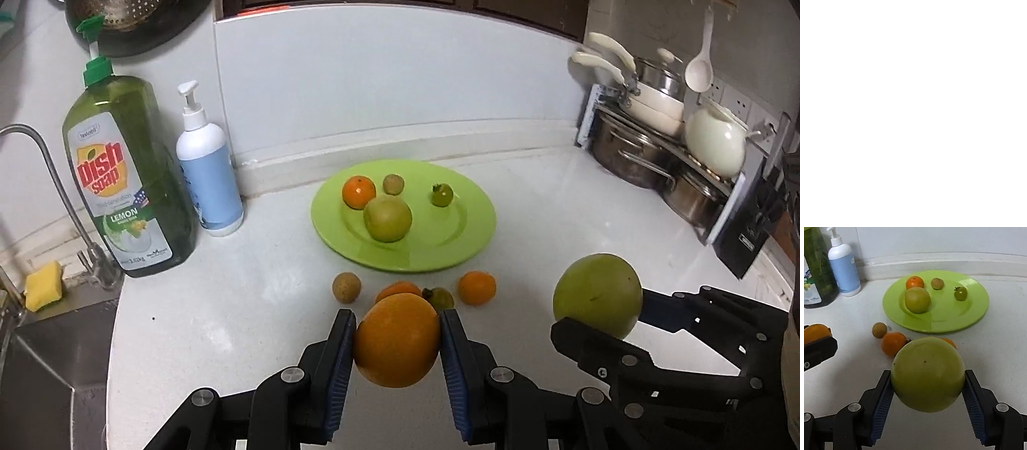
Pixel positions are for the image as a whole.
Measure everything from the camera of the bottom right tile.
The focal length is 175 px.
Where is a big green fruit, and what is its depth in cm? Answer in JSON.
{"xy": [927, 374], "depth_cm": 9.3}
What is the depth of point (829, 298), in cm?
40.3
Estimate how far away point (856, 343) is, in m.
0.305
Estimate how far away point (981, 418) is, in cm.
7.2
